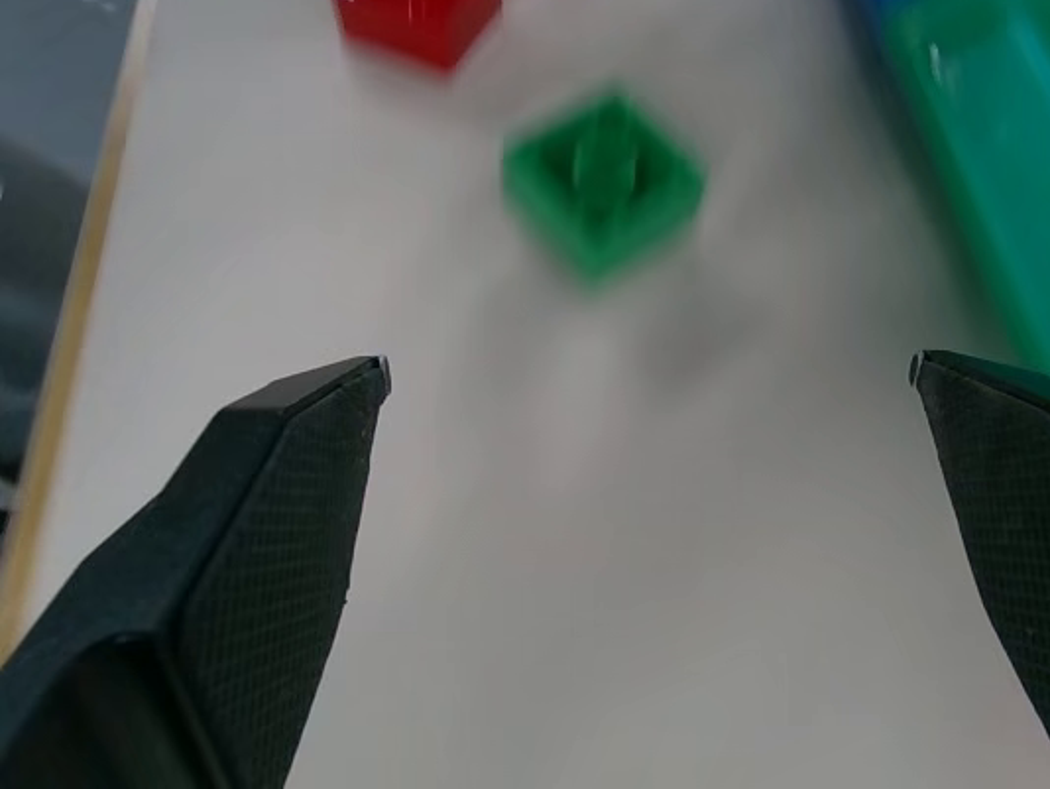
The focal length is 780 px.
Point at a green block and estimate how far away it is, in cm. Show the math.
Location: (602, 182)
Endpoints: (536, 233), (662, 132)
Span in the image = sqrt((662 - 536)^2 + (233 - 132)^2) = 161 px
Real span ≈ 4.1 cm
Depth = focal length * real span / span in the image = 780 * 4.1 / 161 = 19.9 cm
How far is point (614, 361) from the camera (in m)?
0.181
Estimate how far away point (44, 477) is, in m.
0.162
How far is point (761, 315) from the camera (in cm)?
18.8
